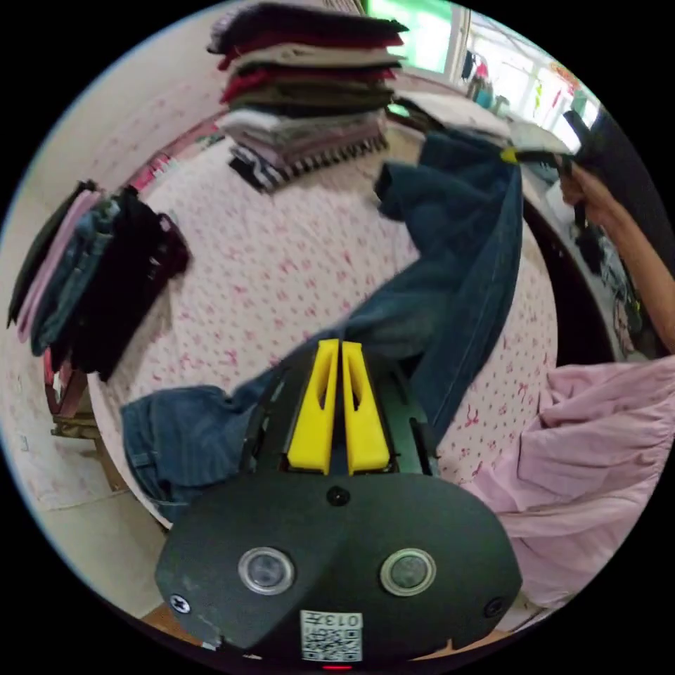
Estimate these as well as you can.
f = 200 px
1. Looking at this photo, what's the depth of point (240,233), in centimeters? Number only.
32.1
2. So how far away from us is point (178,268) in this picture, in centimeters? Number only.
29.6
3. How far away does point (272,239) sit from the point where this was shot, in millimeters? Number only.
313
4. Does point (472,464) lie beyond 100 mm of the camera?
yes
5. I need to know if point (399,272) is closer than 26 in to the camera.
yes
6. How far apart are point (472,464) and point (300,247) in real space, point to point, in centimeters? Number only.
44.3
